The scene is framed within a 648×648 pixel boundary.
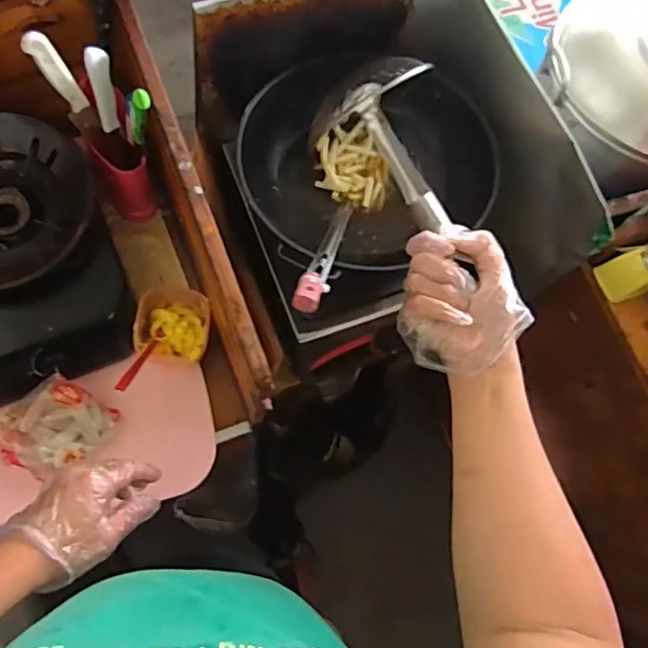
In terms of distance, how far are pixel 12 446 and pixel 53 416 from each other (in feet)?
0.206

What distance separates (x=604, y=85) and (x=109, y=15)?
67.3 centimetres

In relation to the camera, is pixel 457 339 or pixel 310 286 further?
pixel 310 286

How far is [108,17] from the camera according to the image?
0.688 meters

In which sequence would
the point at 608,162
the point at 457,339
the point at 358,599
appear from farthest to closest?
the point at 358,599
the point at 608,162
the point at 457,339

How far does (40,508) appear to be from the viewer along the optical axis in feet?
1.577

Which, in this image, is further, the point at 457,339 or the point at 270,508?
the point at 270,508

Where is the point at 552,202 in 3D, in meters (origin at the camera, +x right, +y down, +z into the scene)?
(0.286, -0.156, 0.768)

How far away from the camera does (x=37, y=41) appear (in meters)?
0.596

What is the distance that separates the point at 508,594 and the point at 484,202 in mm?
476

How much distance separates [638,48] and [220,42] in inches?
22.28

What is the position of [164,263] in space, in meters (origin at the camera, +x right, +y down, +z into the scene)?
(-0.249, -0.094, 0.865)

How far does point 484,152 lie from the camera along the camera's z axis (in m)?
0.765

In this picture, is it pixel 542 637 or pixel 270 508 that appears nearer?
pixel 542 637

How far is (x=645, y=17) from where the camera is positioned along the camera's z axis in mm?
830

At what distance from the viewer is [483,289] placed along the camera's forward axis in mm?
515

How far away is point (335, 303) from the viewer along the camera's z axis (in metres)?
0.839

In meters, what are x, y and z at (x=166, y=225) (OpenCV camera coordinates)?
(-0.248, -0.155, 0.871)

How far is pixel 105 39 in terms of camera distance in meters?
0.700

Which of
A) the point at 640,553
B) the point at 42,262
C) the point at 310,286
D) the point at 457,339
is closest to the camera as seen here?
the point at 457,339

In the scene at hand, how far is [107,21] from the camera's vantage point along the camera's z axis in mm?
690

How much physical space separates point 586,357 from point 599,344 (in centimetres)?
5.6

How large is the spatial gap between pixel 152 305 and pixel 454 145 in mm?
466
